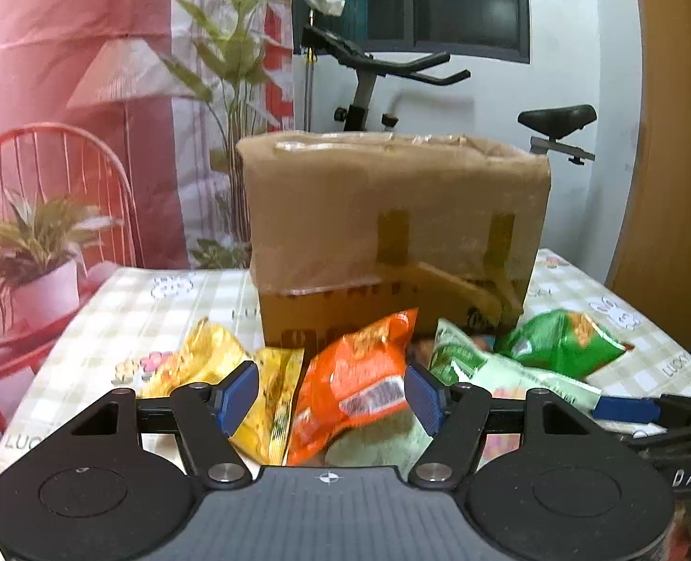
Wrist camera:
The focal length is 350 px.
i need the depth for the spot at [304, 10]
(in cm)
The depth is 123.2 cm.
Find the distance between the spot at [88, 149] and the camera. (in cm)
Depth: 44.5 cm.
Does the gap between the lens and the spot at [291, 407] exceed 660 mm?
no
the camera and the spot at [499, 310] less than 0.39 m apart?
yes
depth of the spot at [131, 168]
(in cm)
I'd say 53.8 cm.
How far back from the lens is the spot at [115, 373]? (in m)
0.334 m, roughly.
